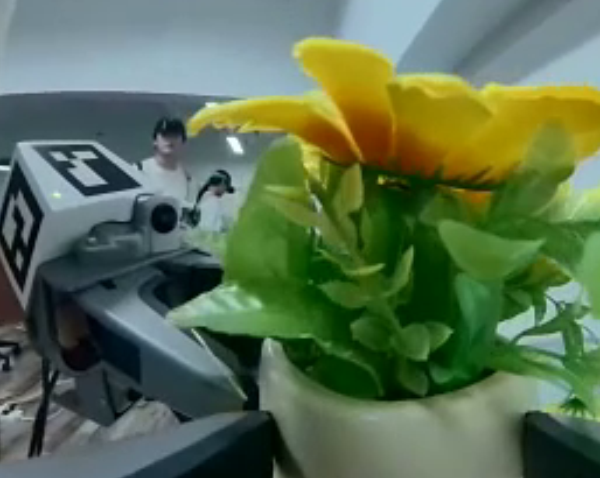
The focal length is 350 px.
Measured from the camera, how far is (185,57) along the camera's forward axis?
9.995ft

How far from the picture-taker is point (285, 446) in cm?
8.9

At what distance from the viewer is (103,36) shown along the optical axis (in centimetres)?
300.4

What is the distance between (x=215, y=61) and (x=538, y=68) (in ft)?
10.114

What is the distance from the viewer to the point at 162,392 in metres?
0.147

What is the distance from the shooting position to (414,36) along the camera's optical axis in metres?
0.746

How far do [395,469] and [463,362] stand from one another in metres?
0.030

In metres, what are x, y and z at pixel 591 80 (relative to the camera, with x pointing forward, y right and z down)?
(0.380, 0.417, -0.245)

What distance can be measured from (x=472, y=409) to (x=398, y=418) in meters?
0.018

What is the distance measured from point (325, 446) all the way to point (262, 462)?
0.019 m

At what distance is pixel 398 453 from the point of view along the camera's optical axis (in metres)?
0.070

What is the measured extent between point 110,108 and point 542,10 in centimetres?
465.4

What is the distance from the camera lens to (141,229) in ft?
0.692

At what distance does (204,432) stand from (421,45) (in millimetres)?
920

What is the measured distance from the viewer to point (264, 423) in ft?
0.291

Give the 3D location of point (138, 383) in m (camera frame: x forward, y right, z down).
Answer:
(0.155, -0.075, 0.064)

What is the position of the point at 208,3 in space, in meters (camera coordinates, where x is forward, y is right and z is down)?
(3.049, -0.949, -2.172)

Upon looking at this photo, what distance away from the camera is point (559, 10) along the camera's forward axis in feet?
1.439
